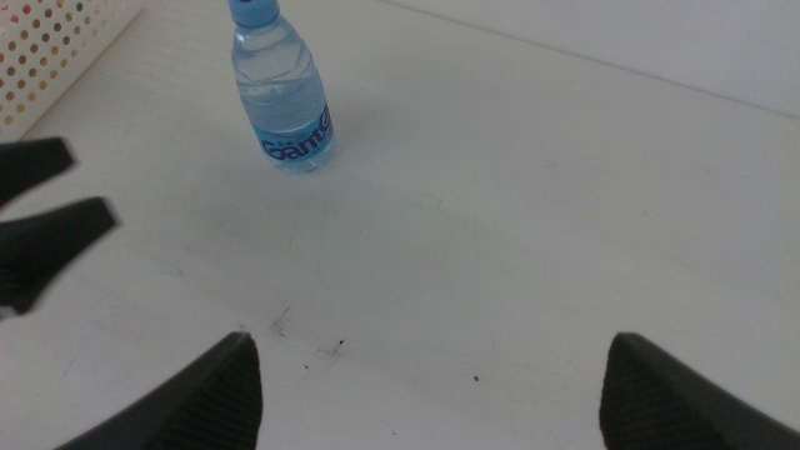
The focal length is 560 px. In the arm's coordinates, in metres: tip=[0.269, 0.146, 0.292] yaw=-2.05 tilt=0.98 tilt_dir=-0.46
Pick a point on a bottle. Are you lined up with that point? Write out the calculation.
Bottle: at (284, 94)
Where the gripper would land if it went straight down: below the picture
Error right in the picture ≈ -0.098 m
Error up in the picture ≈ 0.286 m
Picture right, in the arm's axes = (cos(yaw), sin(yaw)) = (cos(-2.05), sin(-2.05)) = (-0.461, -0.887)
Picture up, in the arm's axes = (-sin(yaw), cos(yaw)) = (0.887, -0.461)
Move = error right × picture right + error up × picture up = -0.098 × (-0.461, -0.887) + 0.286 × (0.887, -0.461) = (0.299, -0.045) m
New position = tip + move = (0.269, 0.146) + (0.299, -0.045) = (0.568, 0.101) m
Length of the move = √(0.299² + (-0.045)²) = 0.302 m
Lined up (within 0.02 m)? 0.302 ≥ 0.02, so no
